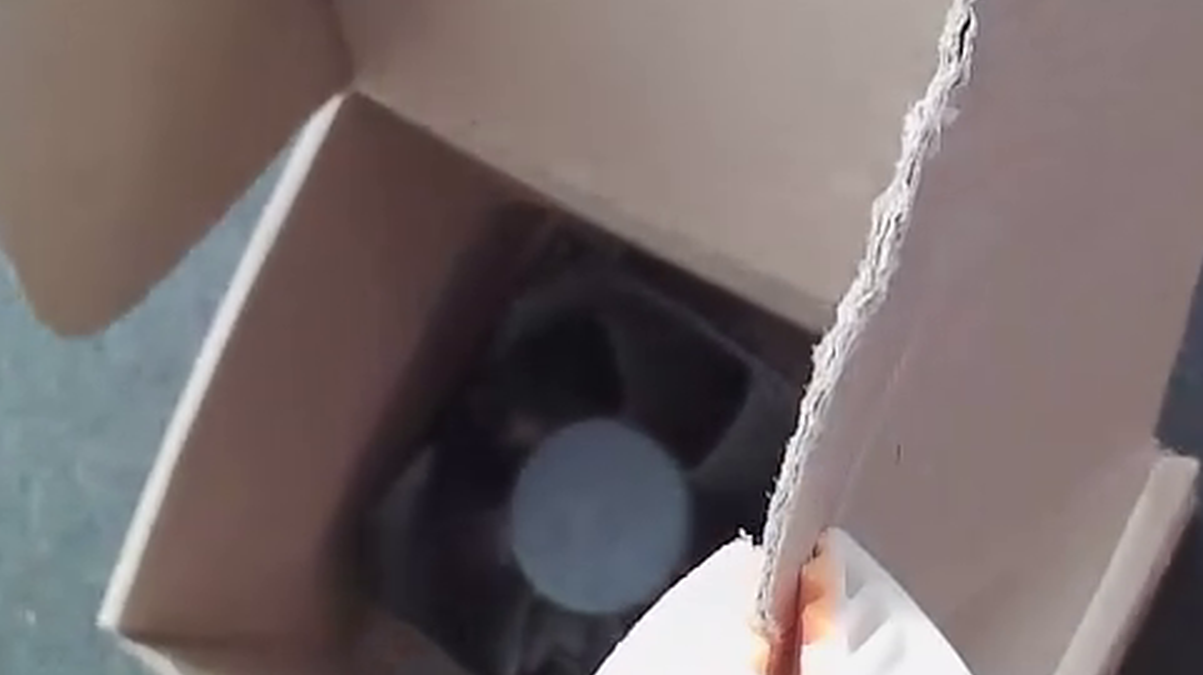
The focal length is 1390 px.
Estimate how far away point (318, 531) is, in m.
0.30
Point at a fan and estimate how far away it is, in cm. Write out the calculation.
Location: (614, 438)
Endpoints: (440, 641), (718, 320)
Size in pixels = √((718 - 440)² + (641 - 320)²) = 425 px
Real size ≈ 9.4 cm
Distance = focal length × real size / size in pixels = 1390 × 9.4 / 425 = 30.7 cm
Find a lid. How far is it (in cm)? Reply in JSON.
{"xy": [146, 43], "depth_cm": 20.3}
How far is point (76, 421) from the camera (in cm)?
37.8
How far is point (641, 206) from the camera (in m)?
0.24
